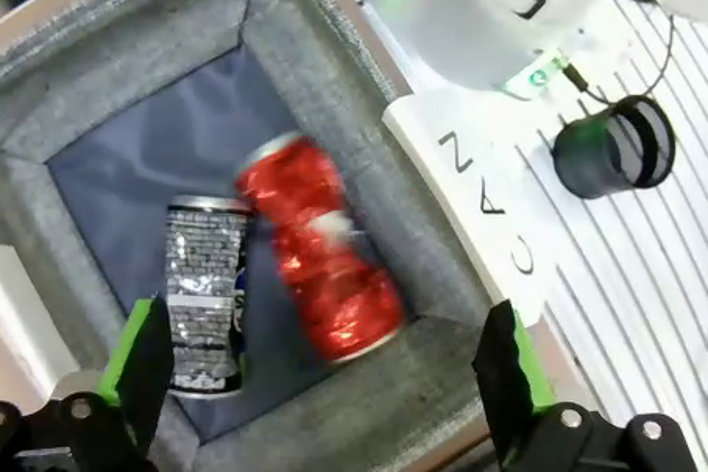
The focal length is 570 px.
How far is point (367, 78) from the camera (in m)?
0.29
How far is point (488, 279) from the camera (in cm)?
27.2
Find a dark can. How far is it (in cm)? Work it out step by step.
Pixel: (206, 226)
Edge pixels: (200, 398), (210, 197)
Size in the image = √((210 − 200)² + (398 − 197)²) = 201 px
True size ≈ 11.5 cm
Depth = focal length × true size ÷ size in the image = 570 × 11.5 ÷ 201 = 32.6 cm
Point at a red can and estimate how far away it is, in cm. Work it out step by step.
Pixel: (348, 301)
Edge pixels: (278, 266), (352, 230)
Size in the image = √((352 − 278)² + (266 − 230)²) = 82 px
True size ≈ 4.6 cm
Depth = focal length × true size ÷ size in the image = 570 × 4.6 ÷ 82 = 32.0 cm
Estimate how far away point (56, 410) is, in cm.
9.6
